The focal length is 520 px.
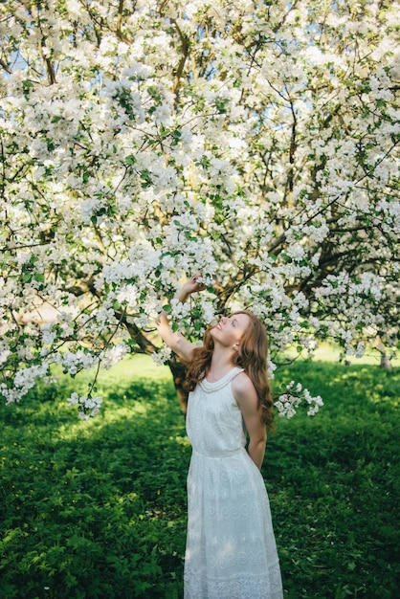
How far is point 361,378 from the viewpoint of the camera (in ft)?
41.9

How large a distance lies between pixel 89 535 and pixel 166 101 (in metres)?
3.81

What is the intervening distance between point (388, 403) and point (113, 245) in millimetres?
7098

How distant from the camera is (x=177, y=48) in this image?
19.8ft

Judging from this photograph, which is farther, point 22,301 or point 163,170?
point 22,301

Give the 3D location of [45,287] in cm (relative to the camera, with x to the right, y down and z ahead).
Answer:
(-143, -11, 480)

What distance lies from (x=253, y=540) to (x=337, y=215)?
12.4 ft

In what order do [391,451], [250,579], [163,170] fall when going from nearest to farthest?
1. [250,579]
2. [163,170]
3. [391,451]

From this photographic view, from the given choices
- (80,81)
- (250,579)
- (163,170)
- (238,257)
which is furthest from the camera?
(238,257)

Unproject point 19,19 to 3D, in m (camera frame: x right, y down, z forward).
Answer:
(-1.64, -2.55, 4.71)

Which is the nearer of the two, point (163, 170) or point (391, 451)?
point (163, 170)

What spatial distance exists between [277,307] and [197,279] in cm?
142

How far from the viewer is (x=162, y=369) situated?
15383 millimetres

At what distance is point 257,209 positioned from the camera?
6.42 m

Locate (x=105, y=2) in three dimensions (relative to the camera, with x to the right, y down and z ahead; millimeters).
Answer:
(-1150, -3625, 6312)

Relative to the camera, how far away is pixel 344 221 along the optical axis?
498 cm

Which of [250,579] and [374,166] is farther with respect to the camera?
[374,166]

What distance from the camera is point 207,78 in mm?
6883

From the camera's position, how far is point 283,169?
6.86 metres

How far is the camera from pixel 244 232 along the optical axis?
21.2 ft

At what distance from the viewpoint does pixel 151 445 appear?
7863mm

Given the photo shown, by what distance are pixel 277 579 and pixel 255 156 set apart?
15.9 feet

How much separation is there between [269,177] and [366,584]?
527cm
